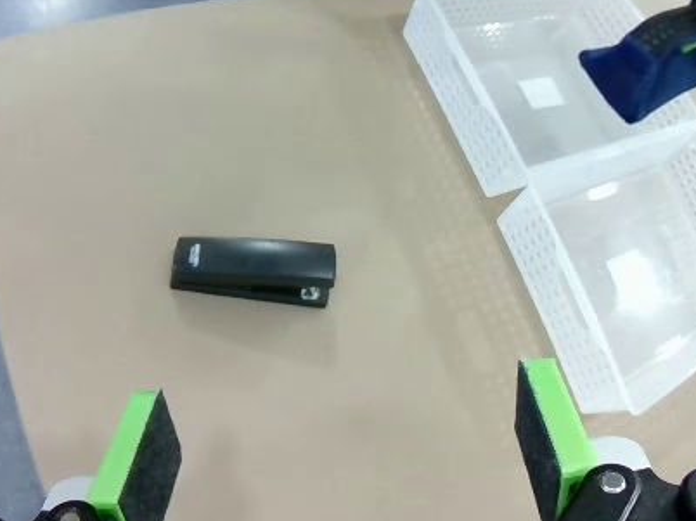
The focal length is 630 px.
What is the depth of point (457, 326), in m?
0.50
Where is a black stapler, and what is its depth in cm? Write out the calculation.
Pixel: (232, 267)
Edges: (173, 261), (335, 277)
Apparent size = √((335 - 173)² + (277 - 261)²) = 163 px
Actual size ≈ 11.3 cm
Distance from the camera = focal length · actual size / apparent size = 630 · 11.3 / 163 = 43.7 cm
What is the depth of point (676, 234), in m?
0.60
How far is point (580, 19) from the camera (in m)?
0.69
